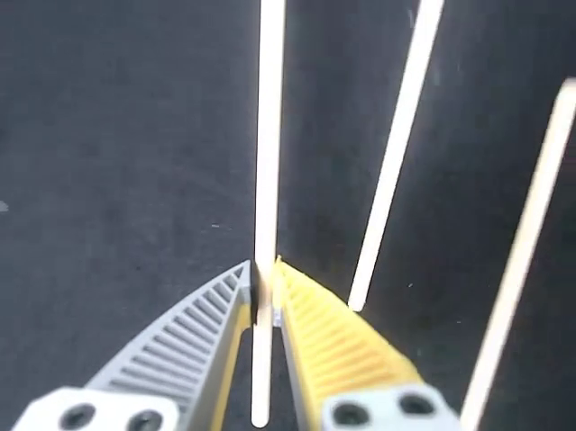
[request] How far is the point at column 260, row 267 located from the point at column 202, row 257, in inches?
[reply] I get 1.2 inches.
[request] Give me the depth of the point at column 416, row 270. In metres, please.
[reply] Depth: 0.145 metres.
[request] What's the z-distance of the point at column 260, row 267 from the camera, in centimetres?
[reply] 13.0 centimetres, roughly.
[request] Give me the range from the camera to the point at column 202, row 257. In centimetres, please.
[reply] Around 15.1 centimetres.
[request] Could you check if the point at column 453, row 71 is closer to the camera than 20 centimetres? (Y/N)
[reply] Y.
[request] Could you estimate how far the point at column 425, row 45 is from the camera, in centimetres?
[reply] Its depth is about 12.7 centimetres.
